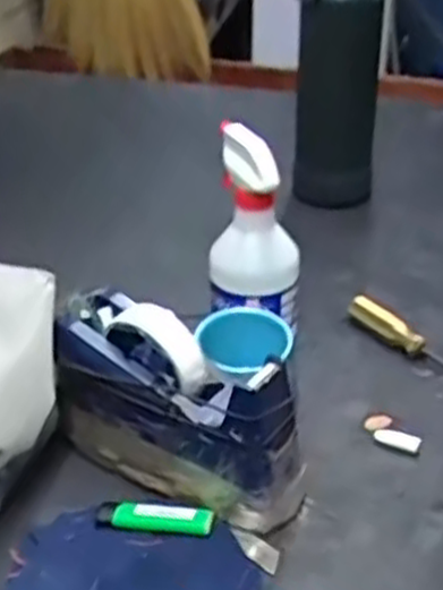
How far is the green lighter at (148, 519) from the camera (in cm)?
60.8
